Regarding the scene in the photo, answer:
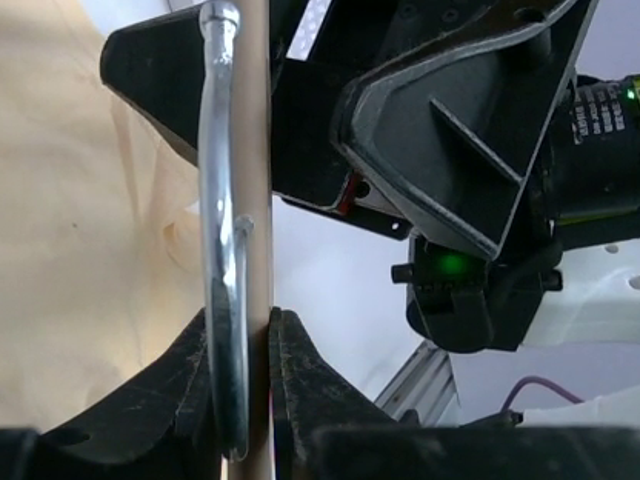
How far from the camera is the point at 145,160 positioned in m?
0.34

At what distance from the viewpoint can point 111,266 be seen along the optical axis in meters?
0.30

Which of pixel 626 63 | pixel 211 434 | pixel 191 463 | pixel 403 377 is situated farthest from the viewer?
pixel 626 63

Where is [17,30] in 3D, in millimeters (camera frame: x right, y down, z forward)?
(-144, -100, 275)

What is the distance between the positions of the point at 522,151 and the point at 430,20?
0.190 ft

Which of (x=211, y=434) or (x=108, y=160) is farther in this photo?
(x=108, y=160)

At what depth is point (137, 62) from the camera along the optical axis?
0.509ft

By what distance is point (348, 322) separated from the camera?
22.67 inches

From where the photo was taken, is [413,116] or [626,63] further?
[626,63]

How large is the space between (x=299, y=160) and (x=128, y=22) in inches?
8.12

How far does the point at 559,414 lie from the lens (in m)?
0.50

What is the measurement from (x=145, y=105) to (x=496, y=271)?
0.658ft

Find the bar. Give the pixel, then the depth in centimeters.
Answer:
(248, 59), 12.7 centimeters

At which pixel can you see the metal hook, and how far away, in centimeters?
(219, 182), 11.4 centimeters

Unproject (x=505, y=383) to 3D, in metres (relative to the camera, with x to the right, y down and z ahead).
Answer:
(0.253, 0.198, 0.844)

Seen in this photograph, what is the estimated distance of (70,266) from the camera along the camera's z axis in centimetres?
27.6

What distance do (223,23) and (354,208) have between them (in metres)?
0.11

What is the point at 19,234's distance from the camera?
0.832 ft

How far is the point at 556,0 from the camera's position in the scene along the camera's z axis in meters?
0.17
